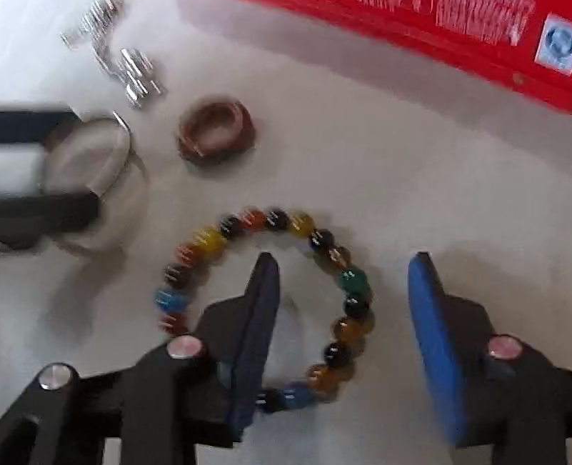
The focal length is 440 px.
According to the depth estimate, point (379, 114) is 15.2 cm from the camera.
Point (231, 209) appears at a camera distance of 14.8 cm.
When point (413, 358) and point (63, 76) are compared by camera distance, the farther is point (63, 76).
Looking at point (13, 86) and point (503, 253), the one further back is point (13, 86).
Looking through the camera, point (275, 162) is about 15.2 cm away.
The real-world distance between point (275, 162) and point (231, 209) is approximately 2.3 cm.
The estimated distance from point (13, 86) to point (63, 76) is 4.4 cm.
